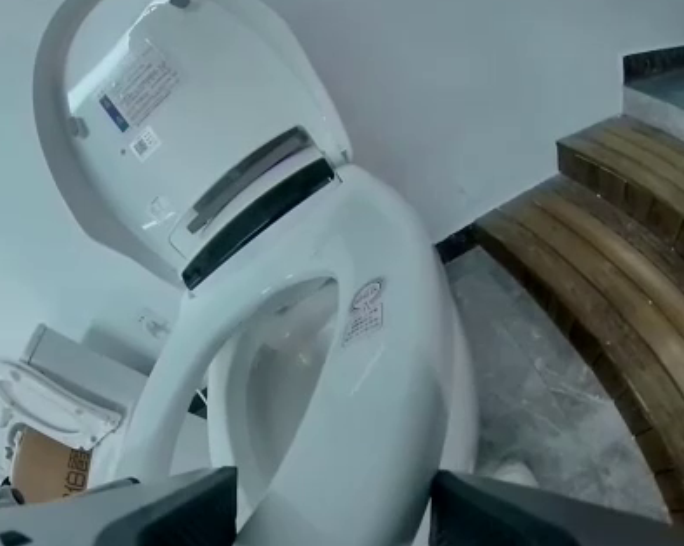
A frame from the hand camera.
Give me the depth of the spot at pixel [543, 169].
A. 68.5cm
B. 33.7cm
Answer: A
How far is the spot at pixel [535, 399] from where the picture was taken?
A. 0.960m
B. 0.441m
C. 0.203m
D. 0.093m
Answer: B
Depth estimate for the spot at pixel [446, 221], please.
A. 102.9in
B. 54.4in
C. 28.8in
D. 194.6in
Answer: C
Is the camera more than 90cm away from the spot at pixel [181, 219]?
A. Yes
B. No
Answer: B
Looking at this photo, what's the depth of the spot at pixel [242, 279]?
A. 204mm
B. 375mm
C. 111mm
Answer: B
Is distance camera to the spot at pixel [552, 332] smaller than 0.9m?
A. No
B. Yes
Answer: B
